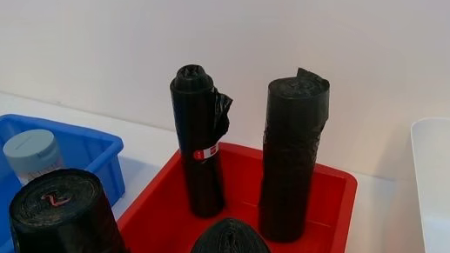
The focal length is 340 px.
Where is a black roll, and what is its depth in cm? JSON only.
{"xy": [297, 98], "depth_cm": 24.7}
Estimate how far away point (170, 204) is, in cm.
34.6
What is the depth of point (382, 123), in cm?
38.3
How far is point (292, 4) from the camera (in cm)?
34.4
